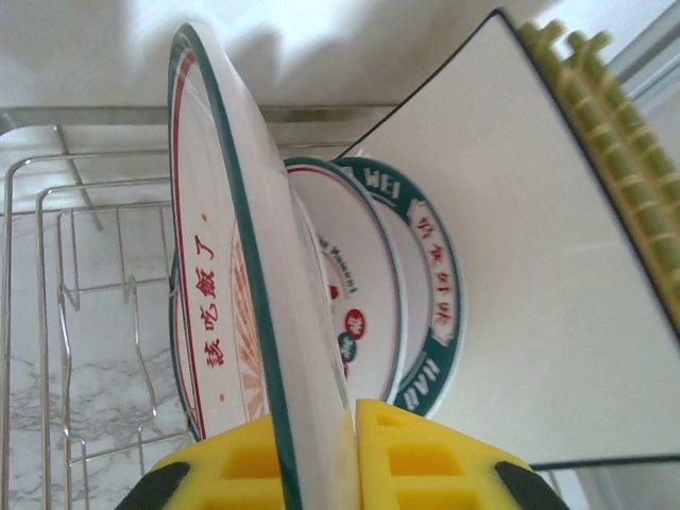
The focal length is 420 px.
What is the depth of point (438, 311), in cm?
21.8
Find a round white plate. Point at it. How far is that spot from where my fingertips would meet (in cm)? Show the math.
Where the fingertips would meet: at (342, 419), depth ~ 9.3 cm
Round white plate: at (409, 215), depth ~ 23.4 cm
Ahead = object depth - fingertip depth = 23.4 - 9.3 = 14.1 cm
Right of the fingertips ~ 3.8 cm
Down from the fingertips ~ -6.0 cm
Total distance = sqrt(ahead**2 + right**2 + down**2) = sqrt(14.1**2 + 3.8**2 + (-6.0)**2) = 15.8 cm
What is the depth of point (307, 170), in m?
0.242
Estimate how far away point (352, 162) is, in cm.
26.0
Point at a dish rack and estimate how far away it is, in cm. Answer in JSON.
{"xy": [92, 413], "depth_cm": 28.4}
